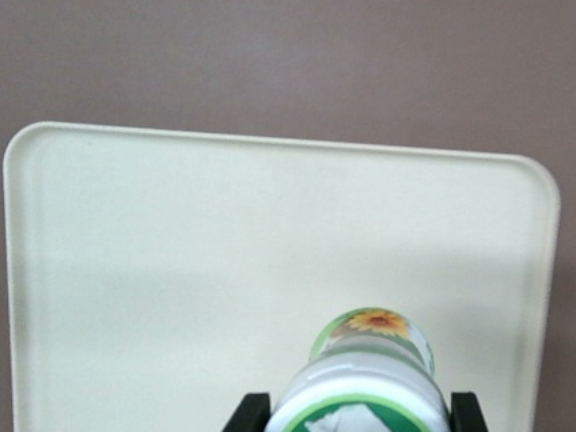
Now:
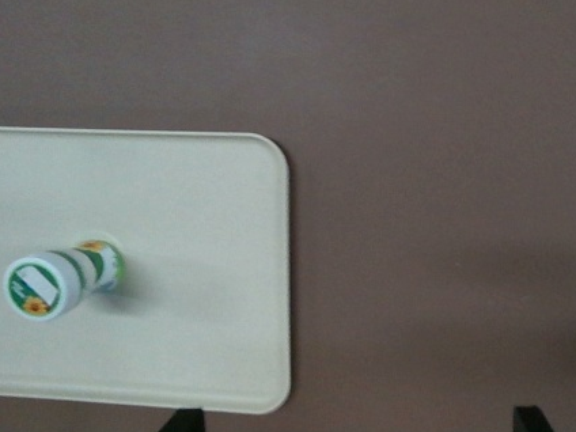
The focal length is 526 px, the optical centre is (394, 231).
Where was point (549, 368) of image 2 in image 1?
out of view
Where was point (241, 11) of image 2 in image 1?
out of view
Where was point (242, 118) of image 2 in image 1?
[491, 136]
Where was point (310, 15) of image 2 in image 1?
out of view
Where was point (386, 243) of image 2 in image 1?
out of view
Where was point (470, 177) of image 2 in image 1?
out of view
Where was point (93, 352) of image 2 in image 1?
hidden
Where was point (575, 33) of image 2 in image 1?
out of view
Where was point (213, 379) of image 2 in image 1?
out of view
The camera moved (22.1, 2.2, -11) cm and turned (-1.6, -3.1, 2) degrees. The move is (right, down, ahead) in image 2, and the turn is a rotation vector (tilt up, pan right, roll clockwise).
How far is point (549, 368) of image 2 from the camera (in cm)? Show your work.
Match in image 1: out of view, so can't triangulate
Estimated depth ~ 48.6 cm
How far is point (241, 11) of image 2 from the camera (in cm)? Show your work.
Match in image 1: out of view, so can't triangulate
Estimated depth ~ 45.2 cm
